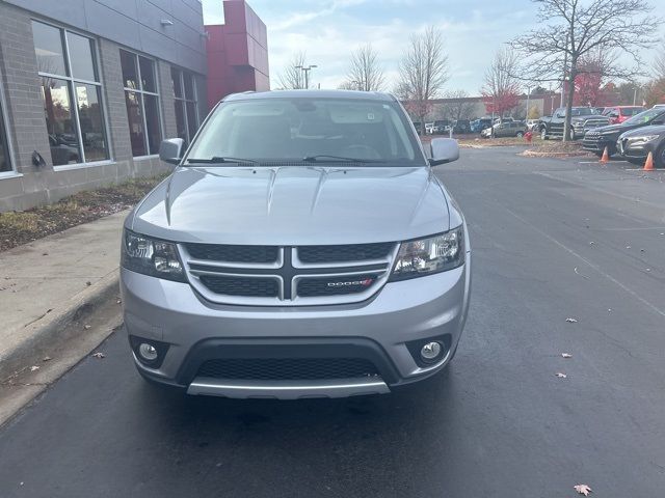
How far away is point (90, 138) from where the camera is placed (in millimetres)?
12039

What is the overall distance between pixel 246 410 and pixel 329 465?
2.34ft

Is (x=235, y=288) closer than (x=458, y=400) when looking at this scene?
Yes

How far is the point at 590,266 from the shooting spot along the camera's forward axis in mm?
6113

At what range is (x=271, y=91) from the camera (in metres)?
4.68

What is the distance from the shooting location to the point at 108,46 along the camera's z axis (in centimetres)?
1270

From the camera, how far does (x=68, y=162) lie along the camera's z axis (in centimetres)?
1085

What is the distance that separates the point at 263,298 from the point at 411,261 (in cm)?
75

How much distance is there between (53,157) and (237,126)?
768 centimetres

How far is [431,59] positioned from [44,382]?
47.1 m

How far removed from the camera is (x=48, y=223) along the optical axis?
27.2 feet

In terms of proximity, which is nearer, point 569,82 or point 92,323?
point 92,323

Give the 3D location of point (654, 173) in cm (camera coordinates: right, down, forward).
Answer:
(909, -213, 1518)

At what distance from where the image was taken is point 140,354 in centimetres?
277

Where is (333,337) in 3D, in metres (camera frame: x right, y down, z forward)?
(0.00, 0.41, 2.46)

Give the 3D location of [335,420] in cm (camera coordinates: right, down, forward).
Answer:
(1, 98, 305)

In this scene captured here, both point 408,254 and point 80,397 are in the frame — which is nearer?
point 408,254

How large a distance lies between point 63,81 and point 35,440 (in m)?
9.91

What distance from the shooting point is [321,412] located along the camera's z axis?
3.13 m

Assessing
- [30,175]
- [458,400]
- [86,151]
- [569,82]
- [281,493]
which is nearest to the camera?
[281,493]

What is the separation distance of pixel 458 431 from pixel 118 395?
6.84 feet

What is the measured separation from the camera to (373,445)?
2.82 meters

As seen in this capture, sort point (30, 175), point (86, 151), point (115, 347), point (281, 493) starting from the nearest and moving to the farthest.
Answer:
point (281, 493) → point (115, 347) → point (30, 175) → point (86, 151)
